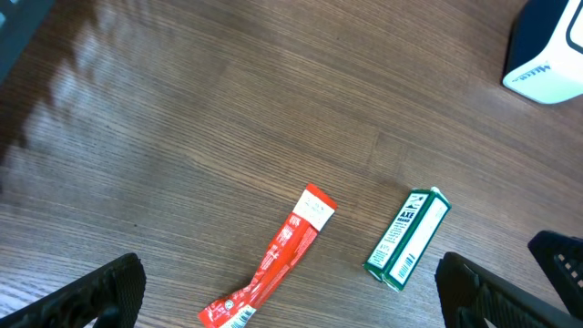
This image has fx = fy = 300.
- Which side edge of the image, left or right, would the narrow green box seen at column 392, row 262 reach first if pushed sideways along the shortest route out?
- right
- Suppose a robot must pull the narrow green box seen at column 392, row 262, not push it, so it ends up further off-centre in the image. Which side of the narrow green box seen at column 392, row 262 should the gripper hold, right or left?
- right
